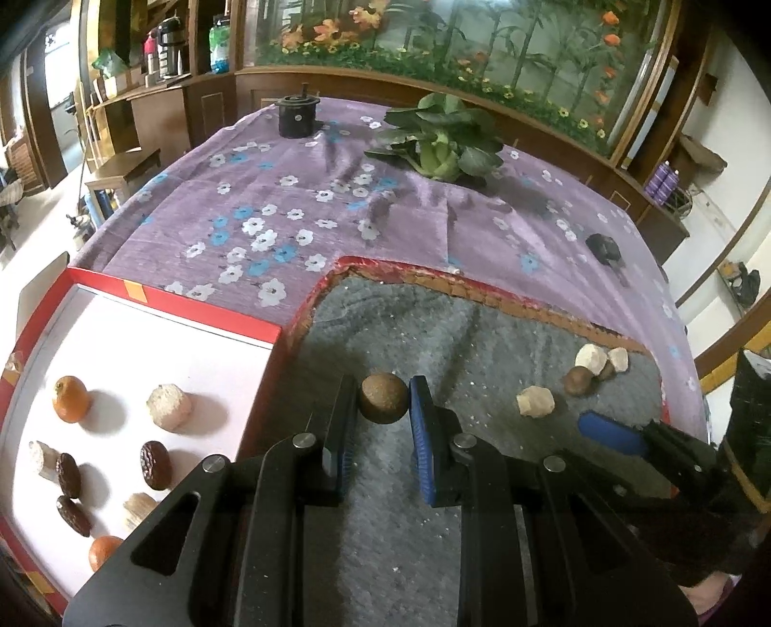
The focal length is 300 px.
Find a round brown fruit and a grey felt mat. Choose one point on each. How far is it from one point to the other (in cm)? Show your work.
Round brown fruit: pixel (383, 399), depth ≈ 11.1 cm
Grey felt mat: pixel (385, 531), depth ≈ 13.2 cm
Offset in the image plane ≈ 8.7 cm
Depth offset = 13.2 − 11.1 = 2.1 cm
Distance = √(offset in the image plane² + depth offset²) = √(8.7² + 2.1²) = 8.9 cm
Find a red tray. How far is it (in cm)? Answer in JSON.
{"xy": [260, 396], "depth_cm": 14.2}
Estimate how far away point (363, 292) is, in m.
0.221
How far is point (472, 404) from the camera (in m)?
0.191
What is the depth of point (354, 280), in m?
0.228
